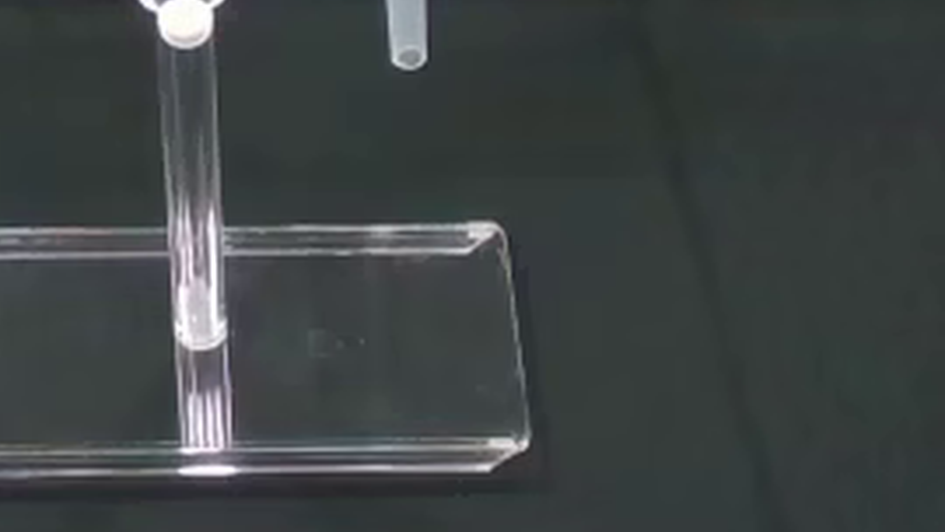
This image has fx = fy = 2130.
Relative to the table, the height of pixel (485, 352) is 0.00 m.
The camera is 0.49 m above the table.
